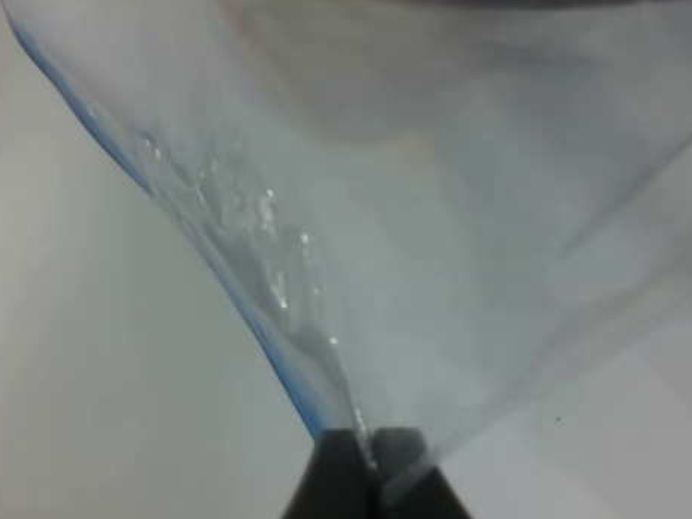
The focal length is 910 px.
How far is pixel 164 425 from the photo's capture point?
0.319m

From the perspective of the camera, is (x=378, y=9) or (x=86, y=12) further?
(x=86, y=12)

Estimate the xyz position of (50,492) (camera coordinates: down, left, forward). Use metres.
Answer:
(0.093, 0.119, 0.368)

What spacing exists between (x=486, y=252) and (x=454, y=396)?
0.121 ft

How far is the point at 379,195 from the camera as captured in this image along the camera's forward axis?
0.258 m

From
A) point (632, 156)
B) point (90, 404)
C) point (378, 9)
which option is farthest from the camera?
point (90, 404)

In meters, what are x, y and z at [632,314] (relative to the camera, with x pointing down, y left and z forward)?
(0.012, -0.063, 0.200)

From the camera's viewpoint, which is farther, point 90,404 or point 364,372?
point 90,404

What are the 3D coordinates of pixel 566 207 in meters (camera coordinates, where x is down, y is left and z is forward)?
(-0.012, -0.052, 0.214)

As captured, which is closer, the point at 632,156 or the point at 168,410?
the point at 632,156

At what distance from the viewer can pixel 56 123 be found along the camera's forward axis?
41.1 centimetres

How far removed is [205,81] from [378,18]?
0.083 m

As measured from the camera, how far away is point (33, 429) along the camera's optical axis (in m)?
0.386

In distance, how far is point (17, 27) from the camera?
45.2 cm

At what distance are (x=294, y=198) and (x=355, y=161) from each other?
2.8 cm

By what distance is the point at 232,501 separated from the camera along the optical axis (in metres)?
0.286

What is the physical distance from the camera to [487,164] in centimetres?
23.2

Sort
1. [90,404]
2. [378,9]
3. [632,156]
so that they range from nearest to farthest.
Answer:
[632,156]
[378,9]
[90,404]

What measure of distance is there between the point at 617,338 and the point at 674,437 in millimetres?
24

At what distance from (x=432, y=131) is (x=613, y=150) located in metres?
0.054

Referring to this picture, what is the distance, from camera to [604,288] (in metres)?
0.205

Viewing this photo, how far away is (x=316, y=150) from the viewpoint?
0.916 ft
